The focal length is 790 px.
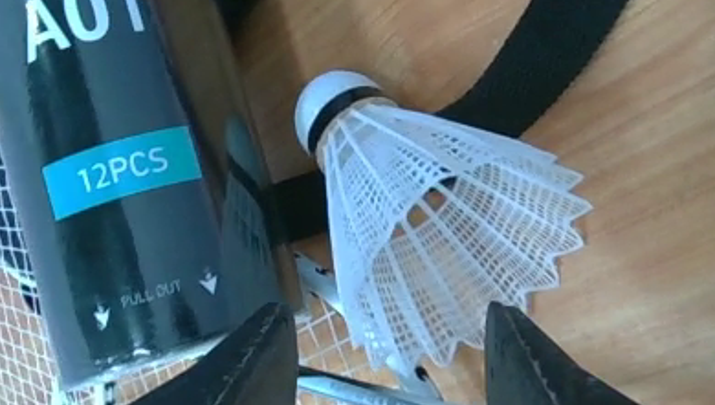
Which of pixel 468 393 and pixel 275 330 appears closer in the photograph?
pixel 275 330

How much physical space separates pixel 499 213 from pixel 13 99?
12.2 cm

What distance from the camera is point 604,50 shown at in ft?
0.59

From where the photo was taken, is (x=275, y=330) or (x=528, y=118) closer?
(x=275, y=330)

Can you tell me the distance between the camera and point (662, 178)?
174 millimetres

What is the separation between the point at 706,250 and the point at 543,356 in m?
0.08

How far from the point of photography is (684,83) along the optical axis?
0.553ft

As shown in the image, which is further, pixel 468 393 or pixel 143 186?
pixel 468 393

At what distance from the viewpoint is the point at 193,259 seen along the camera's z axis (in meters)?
0.18

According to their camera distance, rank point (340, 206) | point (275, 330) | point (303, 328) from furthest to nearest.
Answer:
point (303, 328) → point (340, 206) → point (275, 330)

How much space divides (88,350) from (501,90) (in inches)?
4.55

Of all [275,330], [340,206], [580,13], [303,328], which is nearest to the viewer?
[275,330]

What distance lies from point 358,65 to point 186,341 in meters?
0.09

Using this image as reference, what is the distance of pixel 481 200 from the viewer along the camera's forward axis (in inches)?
7.83

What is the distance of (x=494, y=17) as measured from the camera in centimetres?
19.6

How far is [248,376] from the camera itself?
105 millimetres

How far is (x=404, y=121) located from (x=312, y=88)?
0.03 metres

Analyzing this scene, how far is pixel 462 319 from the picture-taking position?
0.658 ft

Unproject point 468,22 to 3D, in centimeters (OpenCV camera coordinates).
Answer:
(2.9, -4.6, 20.1)

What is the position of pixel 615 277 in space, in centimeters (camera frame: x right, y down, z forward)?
(6.1, 1.8, 18.4)

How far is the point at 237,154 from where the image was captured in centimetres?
20.2

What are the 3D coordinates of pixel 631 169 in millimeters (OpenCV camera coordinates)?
(63, -8, 179)
